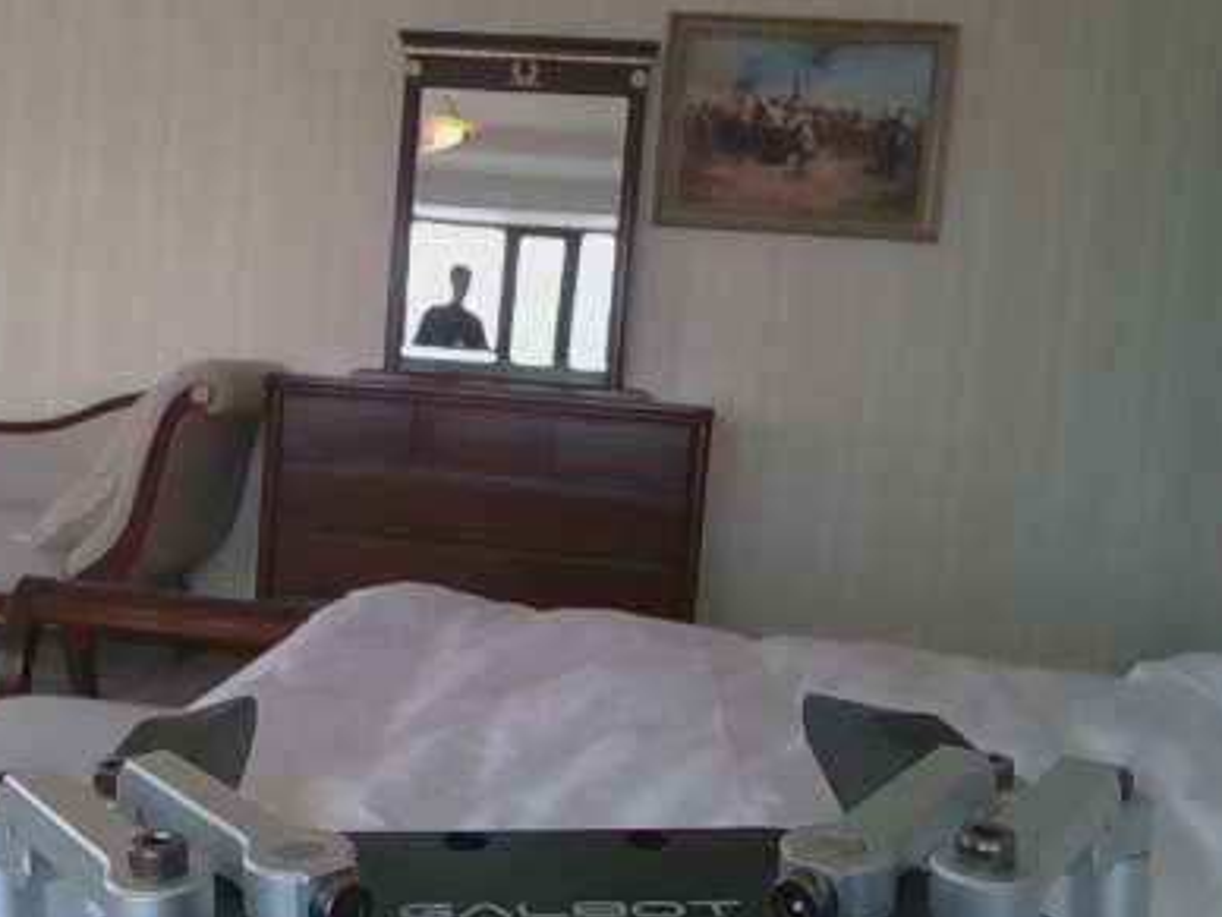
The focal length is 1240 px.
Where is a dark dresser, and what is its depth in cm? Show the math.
Location: (511, 493)
Opposite edges: (262, 482), (699, 505)
Apparent span = √((699 - 262)² + (505 - 482)²) = 438 px
Physical span ≈ 112.2 cm
Depth = focal length · physical span / apparent span = 1240 · 112.2 / 438 = 317.6 cm
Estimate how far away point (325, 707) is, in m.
1.149
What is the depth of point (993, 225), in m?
3.440
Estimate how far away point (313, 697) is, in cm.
116.2
